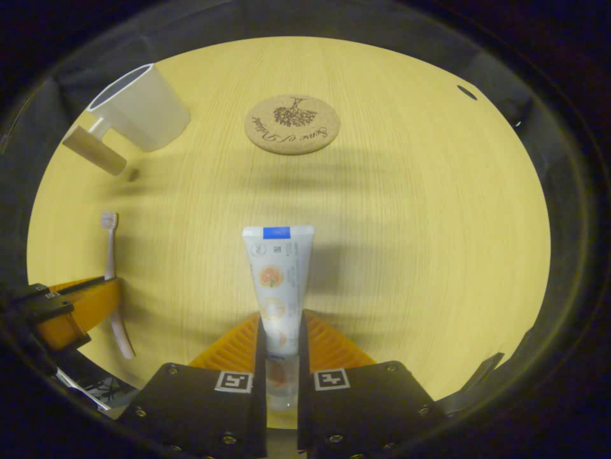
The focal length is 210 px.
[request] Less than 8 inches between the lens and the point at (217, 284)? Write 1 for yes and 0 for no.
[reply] 1
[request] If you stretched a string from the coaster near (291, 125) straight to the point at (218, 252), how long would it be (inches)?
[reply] 5.6 inches
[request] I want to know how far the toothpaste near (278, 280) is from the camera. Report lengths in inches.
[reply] 4.4 inches
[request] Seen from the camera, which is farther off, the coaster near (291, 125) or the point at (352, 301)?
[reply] the coaster near (291, 125)
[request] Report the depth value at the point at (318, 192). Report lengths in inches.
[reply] 6.3 inches
